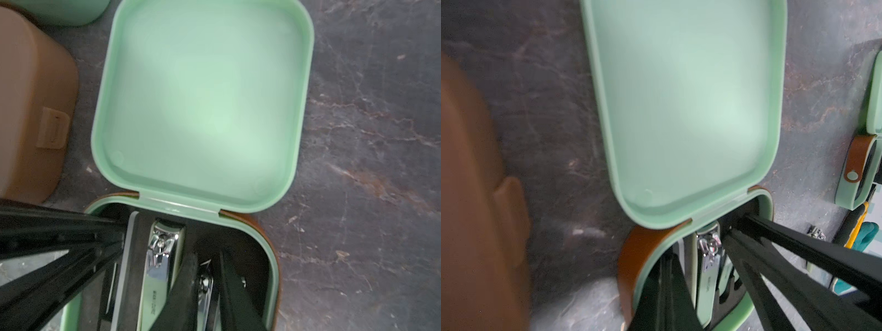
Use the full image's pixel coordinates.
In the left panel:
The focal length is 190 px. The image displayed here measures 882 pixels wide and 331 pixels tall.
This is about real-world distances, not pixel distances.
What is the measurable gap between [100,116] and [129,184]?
4.3cm

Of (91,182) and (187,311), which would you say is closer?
(187,311)

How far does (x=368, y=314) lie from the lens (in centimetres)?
10.8

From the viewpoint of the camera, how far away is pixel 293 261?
0.109 metres

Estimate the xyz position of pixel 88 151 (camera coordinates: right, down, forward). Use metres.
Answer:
(-0.085, -0.008, 0.114)

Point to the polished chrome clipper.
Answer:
(205,289)

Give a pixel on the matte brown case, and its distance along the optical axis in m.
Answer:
(7, 100), 0.088 m

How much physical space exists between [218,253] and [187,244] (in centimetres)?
1.8

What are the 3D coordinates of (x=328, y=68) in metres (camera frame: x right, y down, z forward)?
(0.061, -0.052, 0.108)

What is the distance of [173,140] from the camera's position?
0.352ft

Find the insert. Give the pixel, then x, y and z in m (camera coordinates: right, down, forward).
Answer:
[235,238], at (0.008, 0.038, 0.107)

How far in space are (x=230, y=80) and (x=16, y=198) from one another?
0.137 m

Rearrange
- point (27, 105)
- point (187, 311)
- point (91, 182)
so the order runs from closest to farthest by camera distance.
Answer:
point (187, 311) → point (27, 105) → point (91, 182)

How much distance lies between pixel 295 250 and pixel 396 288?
55 mm

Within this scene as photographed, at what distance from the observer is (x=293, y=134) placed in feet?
0.350

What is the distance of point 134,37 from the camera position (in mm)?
108

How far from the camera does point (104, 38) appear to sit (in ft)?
0.367

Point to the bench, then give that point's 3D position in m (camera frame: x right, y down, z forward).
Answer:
[379, 114], at (0.087, -0.026, 0.107)

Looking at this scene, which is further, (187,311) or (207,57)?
(207,57)

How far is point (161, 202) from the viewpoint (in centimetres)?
10.1

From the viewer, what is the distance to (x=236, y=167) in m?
0.107

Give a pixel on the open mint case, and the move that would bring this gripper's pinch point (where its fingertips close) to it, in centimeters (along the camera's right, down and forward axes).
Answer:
(201, 100), offset (-0.6, -8.3, 1.0)
